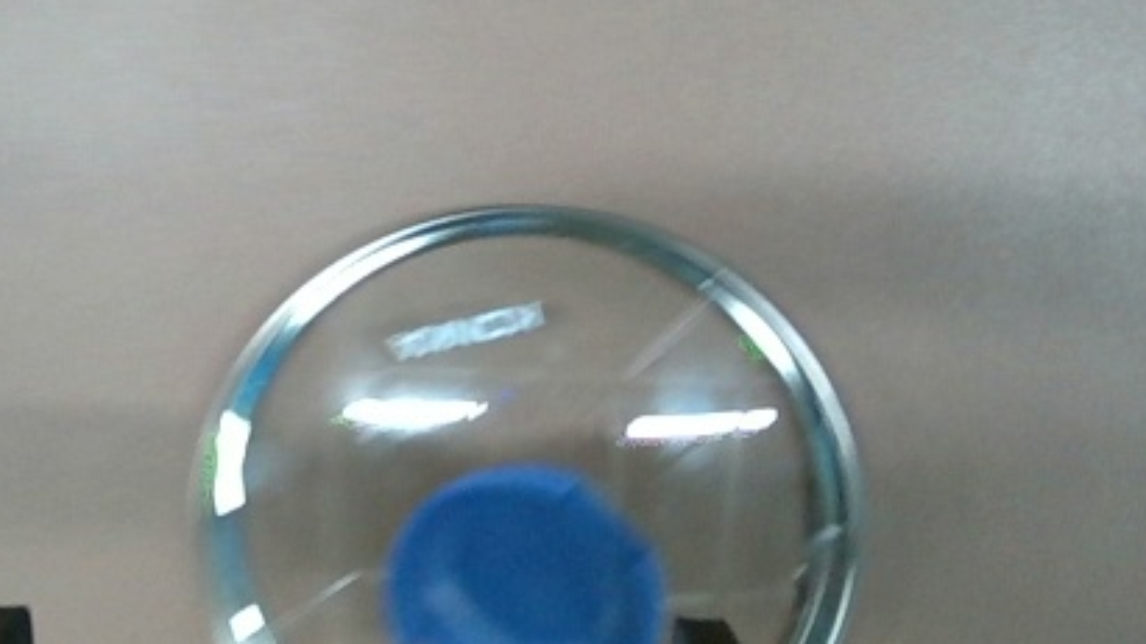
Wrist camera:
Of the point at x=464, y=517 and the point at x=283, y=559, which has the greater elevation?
the point at x=464, y=517
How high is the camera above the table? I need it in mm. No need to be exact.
281 mm
